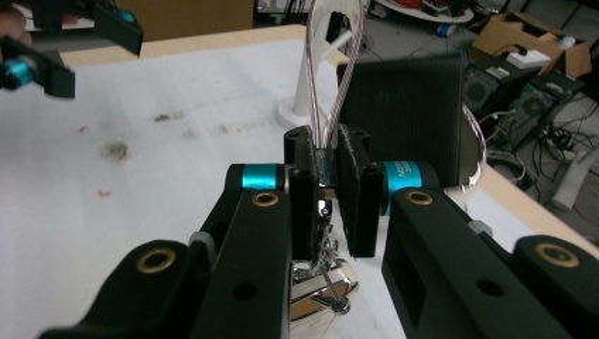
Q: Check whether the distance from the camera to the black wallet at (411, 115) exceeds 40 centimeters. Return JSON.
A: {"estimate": false}
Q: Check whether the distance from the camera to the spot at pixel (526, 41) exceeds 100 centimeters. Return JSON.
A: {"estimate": true}
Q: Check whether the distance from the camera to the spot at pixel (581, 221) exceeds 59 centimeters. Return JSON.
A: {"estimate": true}
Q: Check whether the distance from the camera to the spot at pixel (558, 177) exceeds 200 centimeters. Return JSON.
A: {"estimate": false}
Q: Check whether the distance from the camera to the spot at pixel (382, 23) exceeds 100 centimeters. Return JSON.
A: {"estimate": true}
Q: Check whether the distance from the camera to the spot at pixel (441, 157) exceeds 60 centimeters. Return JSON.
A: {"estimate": false}
